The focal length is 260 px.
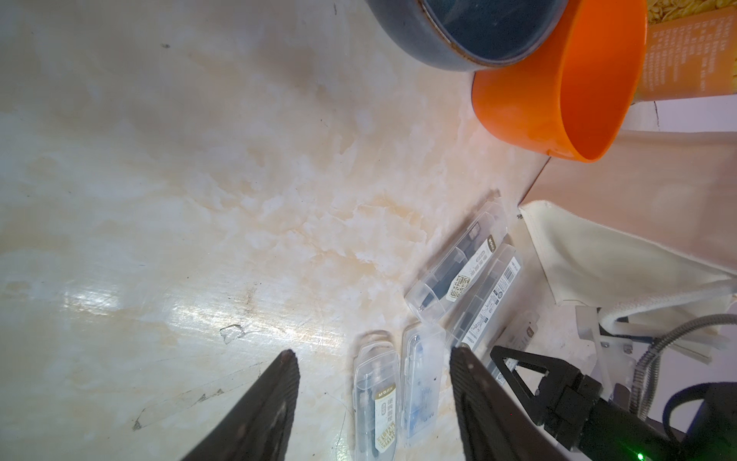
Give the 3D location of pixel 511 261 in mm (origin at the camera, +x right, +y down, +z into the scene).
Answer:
(151, 40, 278)

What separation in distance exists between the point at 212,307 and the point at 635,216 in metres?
0.34

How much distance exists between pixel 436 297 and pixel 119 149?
22.8 centimetres

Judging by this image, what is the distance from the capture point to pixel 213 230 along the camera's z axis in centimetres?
14.5

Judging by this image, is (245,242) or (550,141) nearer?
(245,242)

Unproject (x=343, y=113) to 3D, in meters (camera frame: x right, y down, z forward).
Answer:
(-0.018, -0.065, 0.166)

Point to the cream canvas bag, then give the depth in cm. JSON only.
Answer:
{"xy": [598, 256], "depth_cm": 27.1}

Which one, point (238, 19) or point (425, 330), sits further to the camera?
point (425, 330)

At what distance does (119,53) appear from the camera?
11.0 centimetres

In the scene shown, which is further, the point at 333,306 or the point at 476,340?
the point at 476,340

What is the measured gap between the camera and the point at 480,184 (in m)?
0.25

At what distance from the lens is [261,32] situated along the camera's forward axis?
0.13 meters

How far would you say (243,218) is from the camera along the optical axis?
151mm

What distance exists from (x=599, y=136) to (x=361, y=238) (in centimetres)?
20.8

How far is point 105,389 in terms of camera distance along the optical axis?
0.14 metres

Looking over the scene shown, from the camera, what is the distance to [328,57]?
15.3 centimetres

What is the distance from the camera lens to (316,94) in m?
0.15

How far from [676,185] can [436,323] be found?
22.9cm
